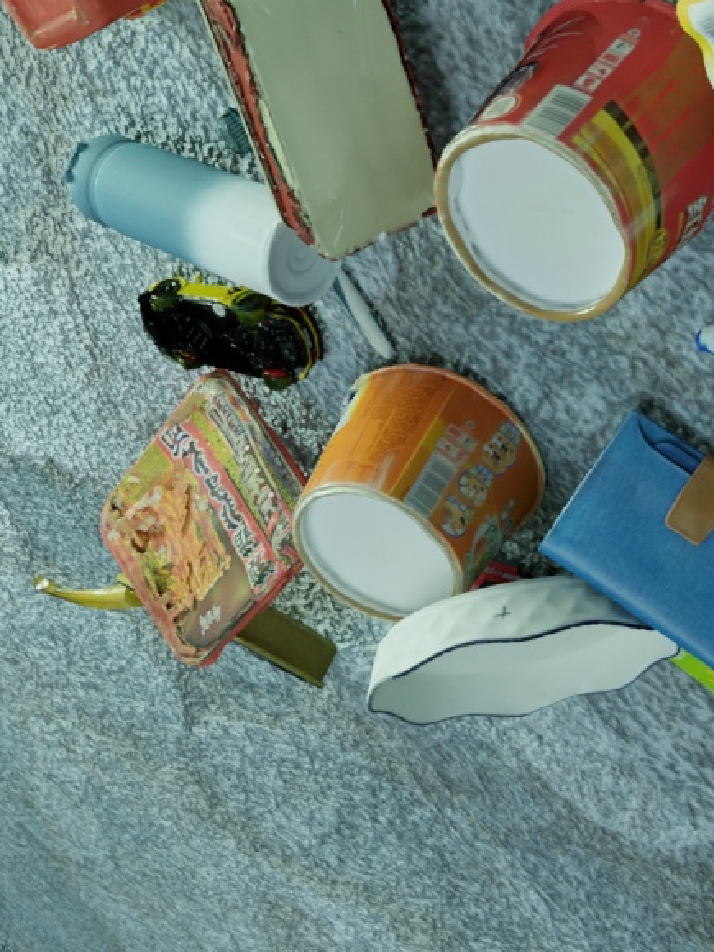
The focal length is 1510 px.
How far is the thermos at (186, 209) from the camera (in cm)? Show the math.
Opposite edges: (71, 159), (339, 271)
Physical size across the line of sight ≈ 18.5 cm
Size in pixels = √((339 − 71)² + (271 − 159)²) = 290 px
Distance from the camera = focal length × physical size / size in pixels = 1510 × 18.5 / 290 = 96.3 cm
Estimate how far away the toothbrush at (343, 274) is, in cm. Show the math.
Opposite edges: (222, 112), (397, 360)
Physical size across the line of sight ≈ 19.4 cm
Size in pixels = √((397 − 222)² + (360 − 112)²) = 304 px
Distance from the camera = focal length × physical size / size in pixels = 1510 × 19.4 / 304 = 96.4 cm
